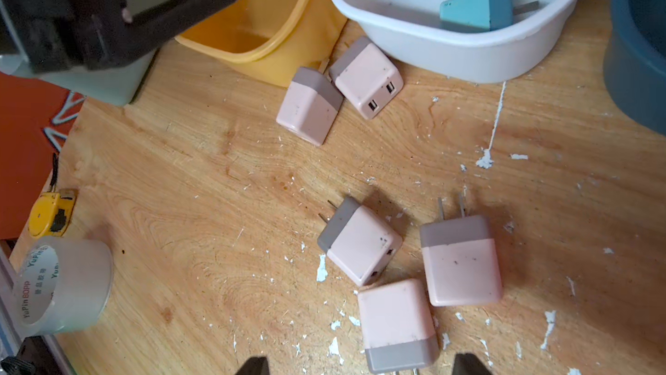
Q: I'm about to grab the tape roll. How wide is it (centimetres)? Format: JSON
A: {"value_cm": 10.5}
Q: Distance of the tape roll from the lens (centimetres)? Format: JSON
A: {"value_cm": 31.3}
